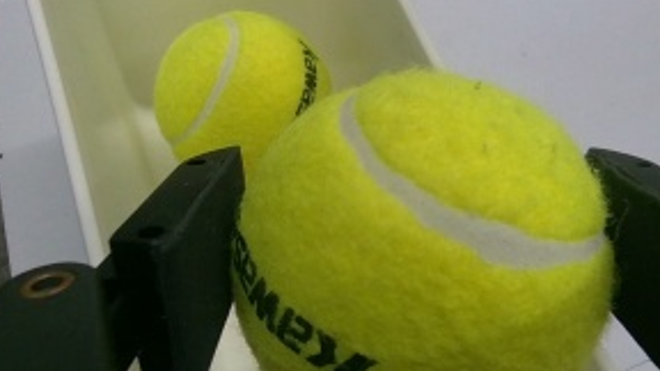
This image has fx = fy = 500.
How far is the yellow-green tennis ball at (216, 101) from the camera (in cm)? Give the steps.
Physical size ≈ 5.7 cm
Edges: (173, 146), (288, 28)
Size in pixels = √((288 - 173)² + (146 - 28)²) = 165 px
Distance from the camera = focal length × physical size / size in pixels = 500 × 5.7 / 165 = 17.3 cm
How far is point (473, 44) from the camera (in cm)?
26.4
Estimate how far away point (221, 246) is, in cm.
9.4
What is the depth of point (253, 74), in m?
0.16
